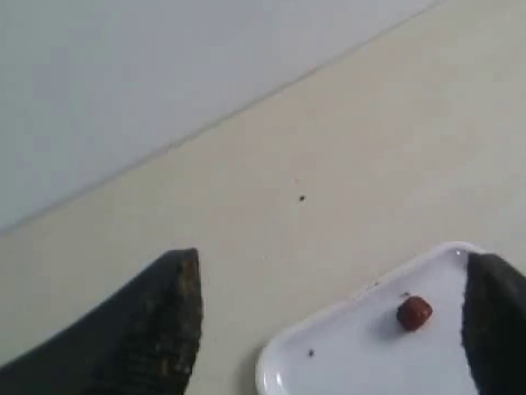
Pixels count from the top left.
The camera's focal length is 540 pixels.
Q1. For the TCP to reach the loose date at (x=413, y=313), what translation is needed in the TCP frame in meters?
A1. 0.06 right, 0.17 down, 0.21 forward

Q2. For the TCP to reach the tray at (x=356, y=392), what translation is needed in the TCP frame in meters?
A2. 0.01 right, 0.21 down, 0.19 forward

